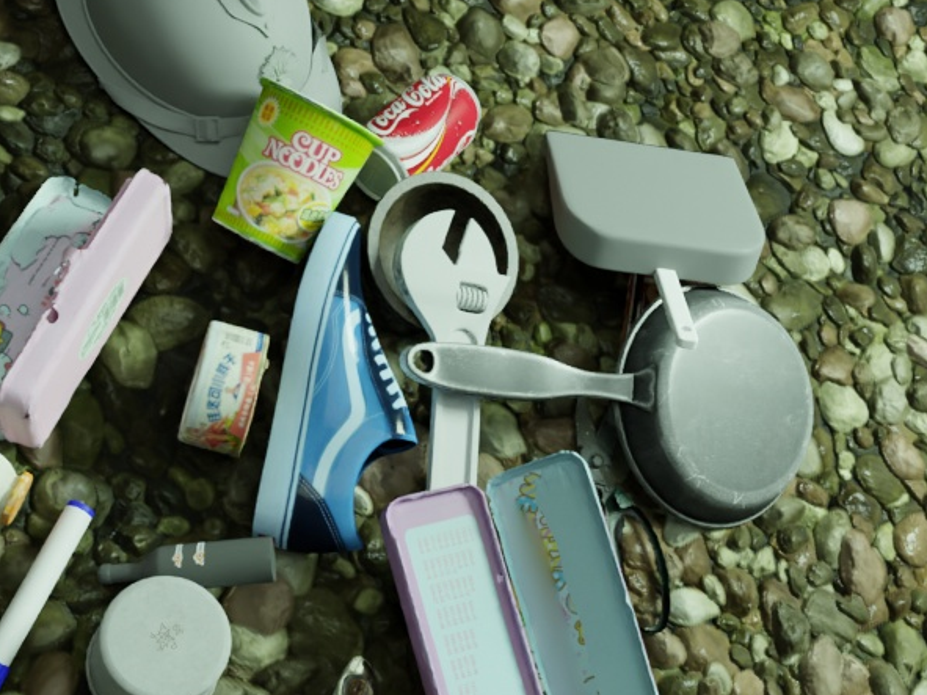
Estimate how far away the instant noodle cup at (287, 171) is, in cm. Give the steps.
Edges: (325, 106), (260, 246)
Actual span ≈ 11.1 cm
Apparent span = √((325 − 260)² + (246 − 106)²) = 154 px
Focal length ≈ 1440 px
Distance = focal length × actual span ÷ apparent span = 1440 × 11.1 ÷ 154 = 103.8 cm
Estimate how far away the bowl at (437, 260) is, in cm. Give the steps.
Edges: (439, 171), (439, 341)
Actual span ≈ 12.7 cm
Apparent span = 341 − 171 = 170 px
Distance = focal length × actual span ÷ apparent span = 1440 × 12.7 ÷ 170 = 107.6 cm
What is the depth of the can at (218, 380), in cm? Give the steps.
Edges: (241, 326), (207, 450)
Actual span ≈ 8.6 cm
Apparent span = √((241 − 207)² + (450 − 326)²) = 129 px
Distance = focal length × actual span ÷ apparent span = 1440 × 8.6 ÷ 129 = 96.0 cm
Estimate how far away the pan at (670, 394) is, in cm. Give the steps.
Edges: (416, 344), (752, 519)
Actual span ≈ 27.8 cm
Apparent span = √((752 − 416)² + (519 − 344)²) = 379 px
Distance = focal length × actual span ÷ apparent span = 1440 × 27.8 ÷ 379 = 105.6 cm
